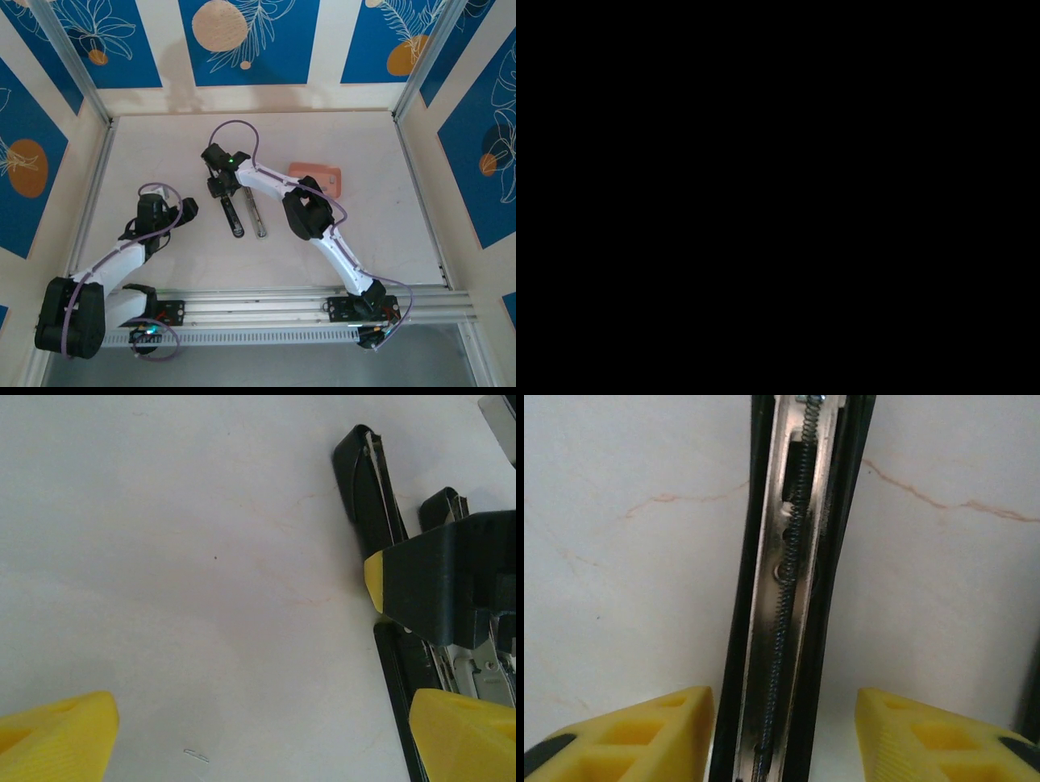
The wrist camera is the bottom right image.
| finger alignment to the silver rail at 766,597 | 0.5 centimeters left, then 3.4 centimeters up |
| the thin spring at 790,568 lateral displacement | 0.1 centimeters right |
